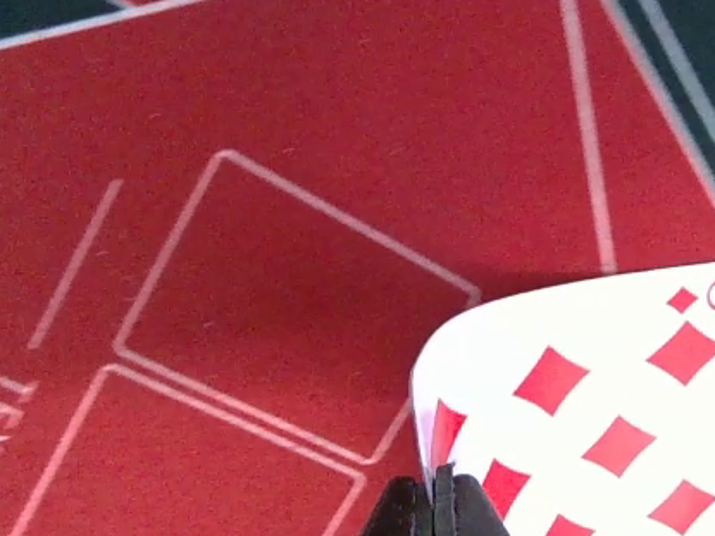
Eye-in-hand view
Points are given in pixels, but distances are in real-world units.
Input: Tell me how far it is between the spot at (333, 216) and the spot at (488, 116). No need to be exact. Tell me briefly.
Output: Straight line: 28 millimeters.
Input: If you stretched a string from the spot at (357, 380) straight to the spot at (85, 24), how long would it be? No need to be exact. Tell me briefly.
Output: About 64 millimeters, straight-line.
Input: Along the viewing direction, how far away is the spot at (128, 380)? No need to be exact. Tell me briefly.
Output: Its depth is about 107 millimeters.
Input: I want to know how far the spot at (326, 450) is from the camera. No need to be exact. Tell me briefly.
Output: 113 millimeters, roughly.
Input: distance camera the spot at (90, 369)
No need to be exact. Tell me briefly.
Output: I'd say 107 millimeters.
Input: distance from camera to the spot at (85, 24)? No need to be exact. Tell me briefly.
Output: The depth is 94 millimeters.
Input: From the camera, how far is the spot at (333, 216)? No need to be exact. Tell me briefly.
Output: It's roughly 103 millimeters from the lens.
